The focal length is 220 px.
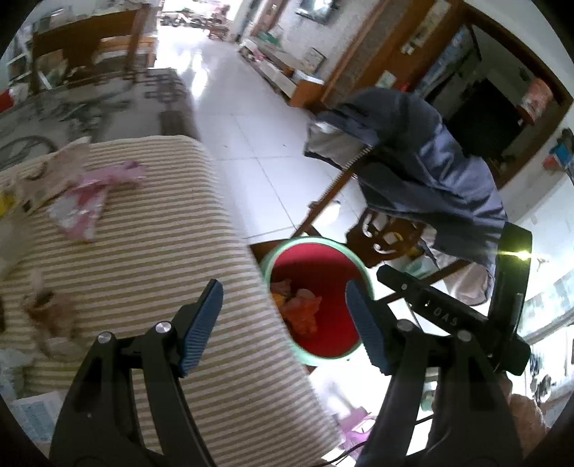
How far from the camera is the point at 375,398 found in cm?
91.9

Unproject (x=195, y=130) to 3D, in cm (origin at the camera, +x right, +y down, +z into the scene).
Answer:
(-17.2, -18.0, 36.8)

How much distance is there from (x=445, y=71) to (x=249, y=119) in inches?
83.53

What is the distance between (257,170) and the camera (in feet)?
4.837

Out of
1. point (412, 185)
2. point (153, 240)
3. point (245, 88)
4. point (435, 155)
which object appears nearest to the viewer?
point (153, 240)

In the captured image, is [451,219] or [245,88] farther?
[245,88]

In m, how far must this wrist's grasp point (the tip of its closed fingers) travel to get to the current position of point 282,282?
0.428

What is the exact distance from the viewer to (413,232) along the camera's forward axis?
0.490 m

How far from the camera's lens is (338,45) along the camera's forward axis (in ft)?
6.241

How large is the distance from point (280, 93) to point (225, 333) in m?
2.782

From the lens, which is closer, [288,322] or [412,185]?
[412,185]

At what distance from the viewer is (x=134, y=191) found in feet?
0.798

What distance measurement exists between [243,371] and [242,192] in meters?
1.204

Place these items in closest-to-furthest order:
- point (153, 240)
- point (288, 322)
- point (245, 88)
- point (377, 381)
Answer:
point (153, 240) → point (288, 322) → point (377, 381) → point (245, 88)

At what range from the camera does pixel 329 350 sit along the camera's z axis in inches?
14.63

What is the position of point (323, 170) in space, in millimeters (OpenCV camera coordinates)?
(316, -461, 1810)

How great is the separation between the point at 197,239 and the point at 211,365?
0.479 feet

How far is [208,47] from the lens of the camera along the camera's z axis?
2.711 m

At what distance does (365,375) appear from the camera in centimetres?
99.5

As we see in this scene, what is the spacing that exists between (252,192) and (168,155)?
1060mm

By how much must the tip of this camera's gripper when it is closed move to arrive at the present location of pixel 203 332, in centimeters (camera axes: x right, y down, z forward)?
(-3.6, 1.3, -4.5)

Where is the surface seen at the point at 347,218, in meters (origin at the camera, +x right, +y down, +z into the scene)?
(0.451, -0.048, 1.579)

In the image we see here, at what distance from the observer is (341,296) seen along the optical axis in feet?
1.583

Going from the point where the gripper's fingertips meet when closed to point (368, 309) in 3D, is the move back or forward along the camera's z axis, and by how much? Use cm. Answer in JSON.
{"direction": "back", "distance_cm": 4.4}

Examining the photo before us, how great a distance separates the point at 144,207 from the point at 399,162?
48.9 cm

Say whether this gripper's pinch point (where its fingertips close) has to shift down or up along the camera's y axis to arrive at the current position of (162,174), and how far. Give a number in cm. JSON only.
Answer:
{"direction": "up", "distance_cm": 10.7}

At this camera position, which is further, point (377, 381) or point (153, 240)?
point (377, 381)
